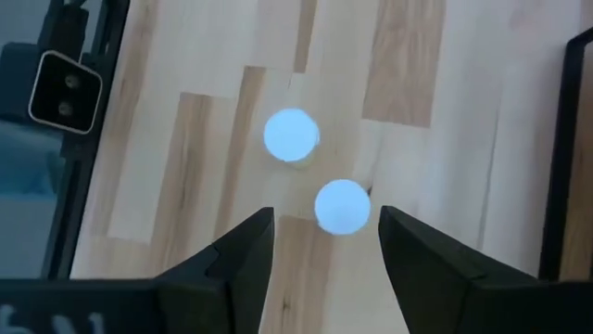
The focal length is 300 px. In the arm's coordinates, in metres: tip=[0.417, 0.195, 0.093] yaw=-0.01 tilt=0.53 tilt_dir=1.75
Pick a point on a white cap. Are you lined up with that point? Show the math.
White cap: at (343, 200)
Spot straight below the gripper: (330, 219)
Error right in the picture ≈ 0.006 m
Error up in the picture ≈ 0.009 m
Picture right, in the arm's axes = (cos(yaw), sin(yaw)) = (cos(-0.01), sin(-0.01)) = (1.000, -0.010)
Picture up, in the arm's axes = (-sin(yaw), cos(yaw)) = (0.010, 1.000)
Move = error right × picture right + error up × picture up = 0.006 × (1.000, -0.010) + 0.009 × (0.010, 1.000) = (0.006, 0.009) m
Target = tip + move = (0.417, 0.195) + (0.006, 0.009) = (0.423, 0.204) m
Length of the move = √(0.006² + 0.009²) = 0.011 m
Lined up (within 0.02 m)? 0.011 < 0.02, so yes
